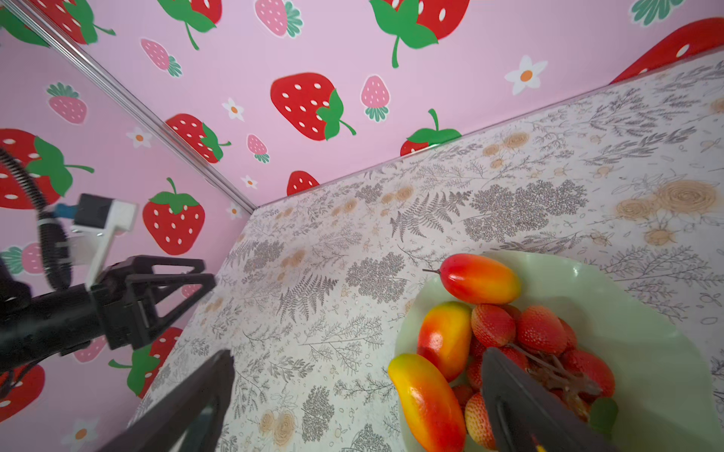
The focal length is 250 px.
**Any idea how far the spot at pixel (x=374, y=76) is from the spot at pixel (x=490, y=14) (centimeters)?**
22.0 centimeters.

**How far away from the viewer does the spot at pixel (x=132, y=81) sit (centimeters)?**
70.6 centimeters.

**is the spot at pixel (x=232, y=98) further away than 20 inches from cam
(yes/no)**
Yes.

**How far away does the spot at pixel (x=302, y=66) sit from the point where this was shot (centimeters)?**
55.9 centimeters.

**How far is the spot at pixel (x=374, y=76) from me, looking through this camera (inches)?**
20.9 inches.

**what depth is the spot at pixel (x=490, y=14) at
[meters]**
0.411 meters.

